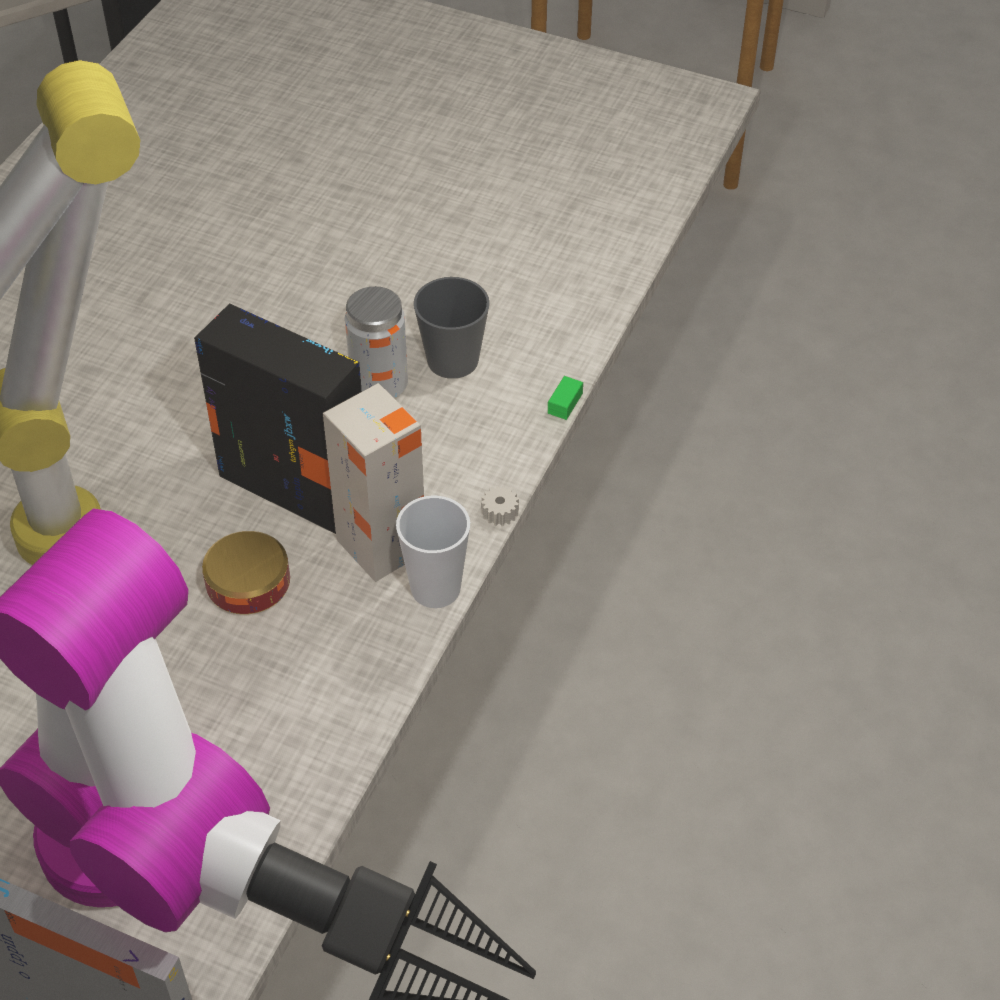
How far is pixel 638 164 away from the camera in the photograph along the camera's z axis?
7.159ft

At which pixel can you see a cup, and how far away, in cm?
[451,312], 194.8 cm

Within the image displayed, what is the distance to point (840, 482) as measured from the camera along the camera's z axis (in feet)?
9.221

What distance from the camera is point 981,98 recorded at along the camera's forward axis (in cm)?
345.5

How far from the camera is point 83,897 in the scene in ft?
4.965

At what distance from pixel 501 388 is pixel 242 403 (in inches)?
13.09

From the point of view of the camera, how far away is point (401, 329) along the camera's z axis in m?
1.852

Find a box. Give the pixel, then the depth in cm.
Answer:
[273, 409], 170.0 cm

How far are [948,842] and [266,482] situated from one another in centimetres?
115.0

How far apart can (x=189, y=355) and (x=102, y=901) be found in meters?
0.680

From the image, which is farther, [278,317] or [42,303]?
[278,317]

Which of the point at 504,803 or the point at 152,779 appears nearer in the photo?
the point at 152,779

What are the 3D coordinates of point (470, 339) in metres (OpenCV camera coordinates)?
(-0.032, -0.174, 1.891)

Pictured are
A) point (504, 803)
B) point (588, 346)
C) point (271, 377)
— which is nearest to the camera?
point (271, 377)

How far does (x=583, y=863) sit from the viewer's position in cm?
237.1

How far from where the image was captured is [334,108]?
88.65 inches

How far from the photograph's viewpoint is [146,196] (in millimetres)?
2139

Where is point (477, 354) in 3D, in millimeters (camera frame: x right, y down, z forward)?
(-25, -161, 1931)

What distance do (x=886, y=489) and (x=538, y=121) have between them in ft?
3.053
